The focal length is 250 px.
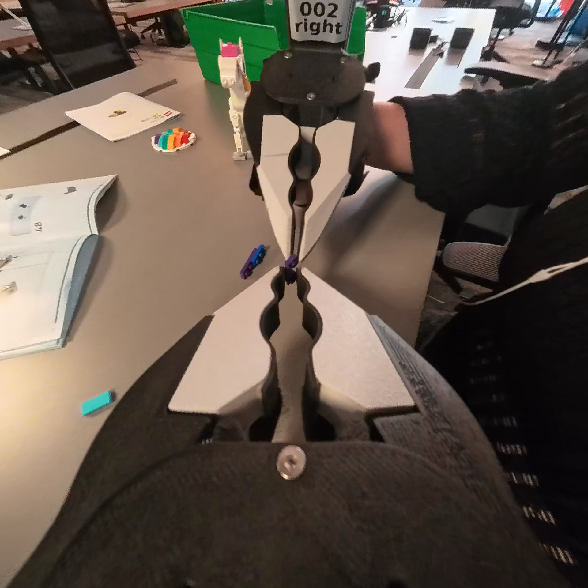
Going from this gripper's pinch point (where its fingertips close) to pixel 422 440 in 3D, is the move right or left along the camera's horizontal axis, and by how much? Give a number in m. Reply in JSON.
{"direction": "right", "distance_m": 0.030}

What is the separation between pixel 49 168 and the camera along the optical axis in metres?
0.34

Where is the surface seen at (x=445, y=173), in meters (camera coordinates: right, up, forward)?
(0.164, 0.131, 0.266)

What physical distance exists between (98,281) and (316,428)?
220mm

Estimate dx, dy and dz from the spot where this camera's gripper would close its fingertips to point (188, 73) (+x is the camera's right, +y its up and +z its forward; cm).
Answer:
(-24.6, 49.7, 42.2)

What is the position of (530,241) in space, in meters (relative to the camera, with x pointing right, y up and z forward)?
(0.190, 0.042, 0.198)

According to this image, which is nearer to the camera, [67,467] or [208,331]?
[208,331]

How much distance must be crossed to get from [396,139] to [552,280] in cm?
20.3

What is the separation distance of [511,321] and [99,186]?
425 mm

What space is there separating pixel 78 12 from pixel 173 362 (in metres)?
2.36

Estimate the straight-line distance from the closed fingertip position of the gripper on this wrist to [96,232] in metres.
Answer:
0.23

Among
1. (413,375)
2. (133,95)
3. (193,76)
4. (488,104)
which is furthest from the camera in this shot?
(193,76)

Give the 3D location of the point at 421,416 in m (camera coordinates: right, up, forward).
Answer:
(0.032, -0.031, 0.062)

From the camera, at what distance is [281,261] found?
0.23 m

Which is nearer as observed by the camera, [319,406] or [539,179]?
[319,406]

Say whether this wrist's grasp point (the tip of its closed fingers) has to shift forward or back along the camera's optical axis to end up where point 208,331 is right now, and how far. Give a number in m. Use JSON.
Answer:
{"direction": "back", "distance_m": 0.064}

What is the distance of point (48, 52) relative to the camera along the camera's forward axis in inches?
53.63

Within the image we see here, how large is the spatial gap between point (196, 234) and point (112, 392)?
0.16 m

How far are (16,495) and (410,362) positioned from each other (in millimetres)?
213

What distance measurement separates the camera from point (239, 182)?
307 mm

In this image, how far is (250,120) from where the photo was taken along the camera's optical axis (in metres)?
0.17

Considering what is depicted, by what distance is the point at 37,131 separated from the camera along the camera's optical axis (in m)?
0.40

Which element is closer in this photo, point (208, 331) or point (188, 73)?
point (208, 331)

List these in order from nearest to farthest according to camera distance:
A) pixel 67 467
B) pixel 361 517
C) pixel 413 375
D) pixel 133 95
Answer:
pixel 361 517
pixel 413 375
pixel 67 467
pixel 133 95

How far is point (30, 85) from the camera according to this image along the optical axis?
310.4 centimetres

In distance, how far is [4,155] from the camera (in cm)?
35.9

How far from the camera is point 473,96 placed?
0.847ft
